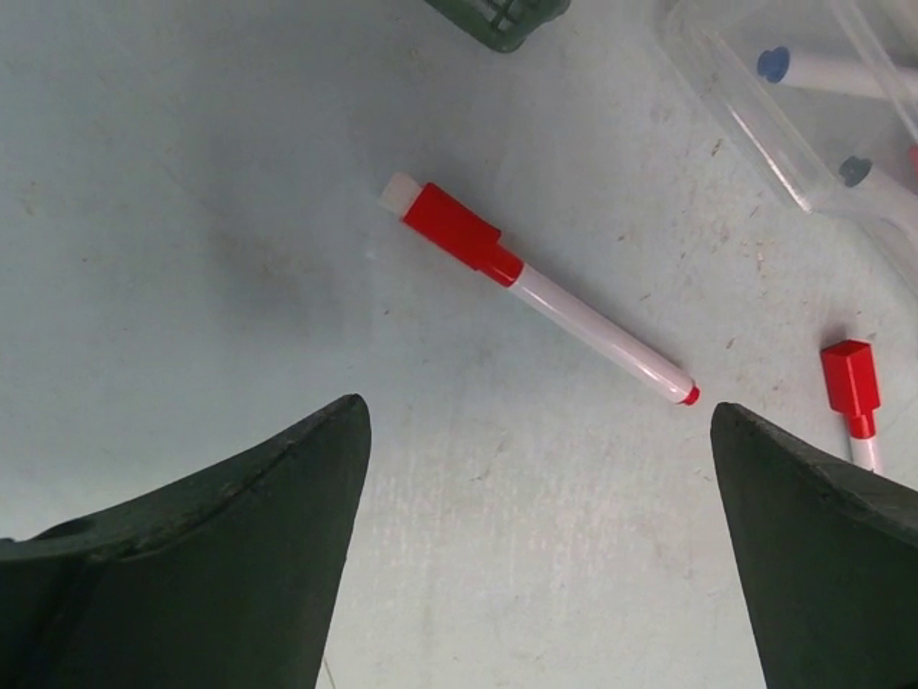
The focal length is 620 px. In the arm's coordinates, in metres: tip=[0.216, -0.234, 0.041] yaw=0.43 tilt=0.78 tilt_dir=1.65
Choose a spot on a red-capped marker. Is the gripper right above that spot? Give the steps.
Red-capped marker: at (425, 207)
Where the gripper would land: (499, 389)
Offset right in the picture ≈ -0.022 m
Offset up in the picture ≈ 0.051 m
Picture right, in the arm's axes = (cos(yaw), sin(yaw)) = (cos(0.43), sin(0.43)) = (0.909, 0.417)
Picture up, in the arm's axes = (-sin(yaw), cos(yaw)) = (-0.417, 0.909)
Move = offset right × picture right + offset up × picture up = -0.022 × (0.909, 0.417) + 0.051 × (-0.417, 0.909) = (-0.041, 0.037) m
Target = tip + move = (0.216, -0.234) + (-0.041, 0.037) = (0.175, -0.197) m
Length of the move = √((-0.041)² + 0.037²) = 0.055 m
Lined up (within 0.02 m)? 0.055 ≥ 0.02, so no
